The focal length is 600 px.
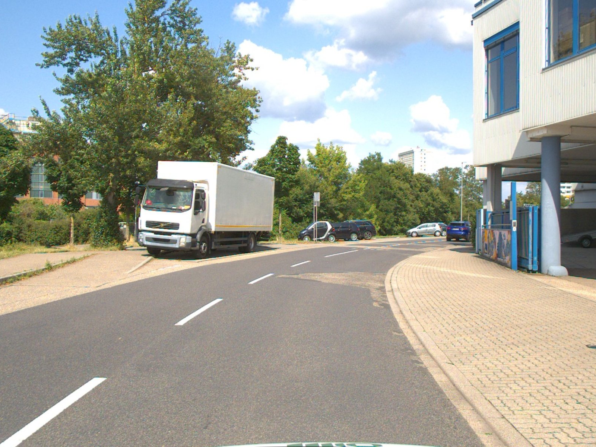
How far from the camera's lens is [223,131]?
28.7 m

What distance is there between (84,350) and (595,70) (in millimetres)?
14561

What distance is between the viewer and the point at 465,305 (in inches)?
463

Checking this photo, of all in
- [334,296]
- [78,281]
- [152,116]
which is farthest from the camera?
[152,116]

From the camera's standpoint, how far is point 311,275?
58.7ft

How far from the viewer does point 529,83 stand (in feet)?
61.2

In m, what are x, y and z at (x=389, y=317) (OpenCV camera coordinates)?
(1.56, 1.52, 10.23)

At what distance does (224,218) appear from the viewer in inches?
947

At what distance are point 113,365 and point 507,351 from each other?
15.4ft

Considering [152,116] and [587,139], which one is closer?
[587,139]

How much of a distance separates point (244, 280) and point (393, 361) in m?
8.99

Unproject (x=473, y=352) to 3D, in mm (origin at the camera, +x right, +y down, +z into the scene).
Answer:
(2211, 1554, 7571)

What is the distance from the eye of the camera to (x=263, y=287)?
14.2 metres

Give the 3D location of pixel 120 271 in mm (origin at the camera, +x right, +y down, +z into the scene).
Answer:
(-5095, 1314, 17287)

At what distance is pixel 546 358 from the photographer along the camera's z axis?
7.10 meters

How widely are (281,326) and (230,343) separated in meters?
1.37

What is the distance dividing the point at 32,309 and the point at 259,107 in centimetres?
2369

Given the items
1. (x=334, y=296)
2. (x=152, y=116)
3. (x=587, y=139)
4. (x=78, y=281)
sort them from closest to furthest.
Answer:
(x=334, y=296) → (x=78, y=281) → (x=587, y=139) → (x=152, y=116)

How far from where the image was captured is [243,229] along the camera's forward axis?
2608 centimetres

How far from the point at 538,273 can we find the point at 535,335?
10905 millimetres

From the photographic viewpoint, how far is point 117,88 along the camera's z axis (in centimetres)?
2301

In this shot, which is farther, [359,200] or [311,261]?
[359,200]

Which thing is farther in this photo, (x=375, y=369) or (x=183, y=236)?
(x=183, y=236)
